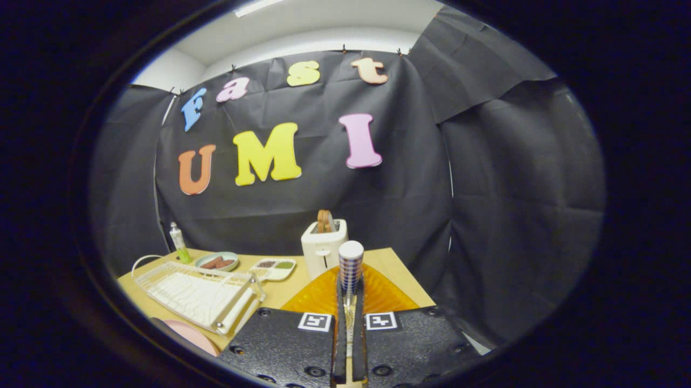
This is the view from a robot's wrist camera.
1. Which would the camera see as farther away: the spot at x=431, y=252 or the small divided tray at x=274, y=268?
spot at x=431, y=252
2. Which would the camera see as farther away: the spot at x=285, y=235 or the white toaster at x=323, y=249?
spot at x=285, y=235
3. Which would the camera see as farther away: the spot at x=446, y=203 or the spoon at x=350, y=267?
spot at x=446, y=203
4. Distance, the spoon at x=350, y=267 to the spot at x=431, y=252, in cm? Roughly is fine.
89
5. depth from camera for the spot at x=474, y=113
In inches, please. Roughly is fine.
19
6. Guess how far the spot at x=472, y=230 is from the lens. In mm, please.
624
